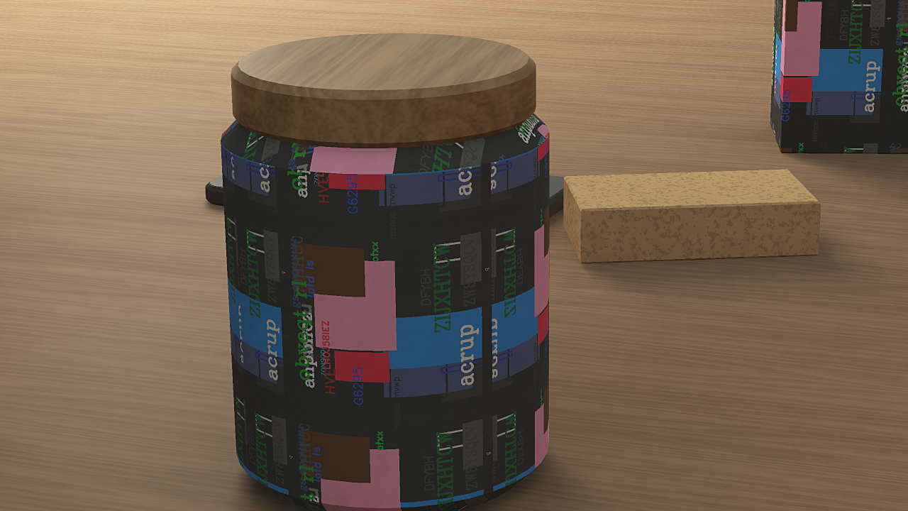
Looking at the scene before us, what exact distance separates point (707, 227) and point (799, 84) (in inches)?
6.92

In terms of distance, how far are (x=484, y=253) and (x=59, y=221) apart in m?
0.345

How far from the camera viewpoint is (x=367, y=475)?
0.492 meters

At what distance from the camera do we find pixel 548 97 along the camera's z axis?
0.997 meters

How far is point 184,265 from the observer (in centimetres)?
72.0

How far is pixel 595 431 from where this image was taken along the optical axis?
1.831 feet

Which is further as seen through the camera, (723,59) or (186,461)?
(723,59)

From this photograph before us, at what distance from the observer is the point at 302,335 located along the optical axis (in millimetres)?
486

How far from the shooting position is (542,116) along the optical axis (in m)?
0.955

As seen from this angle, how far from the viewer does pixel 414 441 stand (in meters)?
0.489

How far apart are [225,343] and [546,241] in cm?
16.6

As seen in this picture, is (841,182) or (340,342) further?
(841,182)

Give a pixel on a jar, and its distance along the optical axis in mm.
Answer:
(388, 270), 475 mm

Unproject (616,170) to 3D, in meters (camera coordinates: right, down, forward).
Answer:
(0.073, -0.038, 0.849)

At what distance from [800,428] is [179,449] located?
18.2 cm

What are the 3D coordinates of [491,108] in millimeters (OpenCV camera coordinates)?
(9, -37, 478)

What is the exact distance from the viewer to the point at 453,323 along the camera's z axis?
1.585 feet
